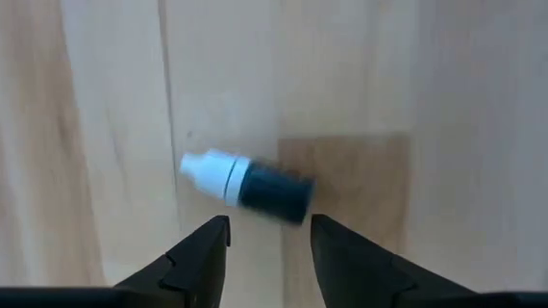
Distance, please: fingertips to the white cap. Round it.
The white cap is 1 inch away.
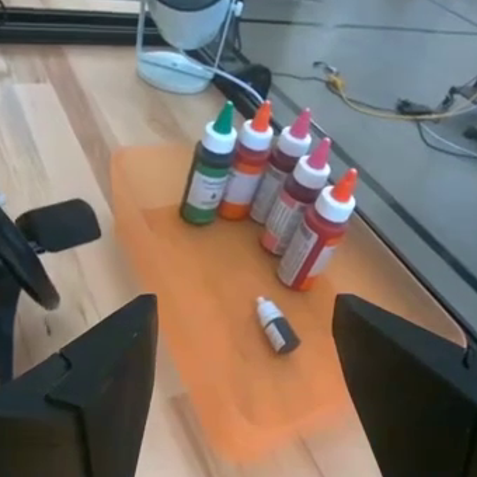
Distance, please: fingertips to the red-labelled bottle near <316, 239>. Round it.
The red-labelled bottle near <316, 239> is 10 inches away.
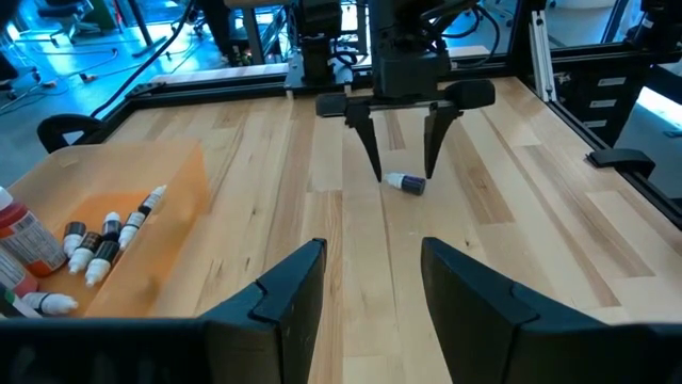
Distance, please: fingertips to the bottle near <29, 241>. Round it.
The bottle near <29, 241> is 15 inches away.
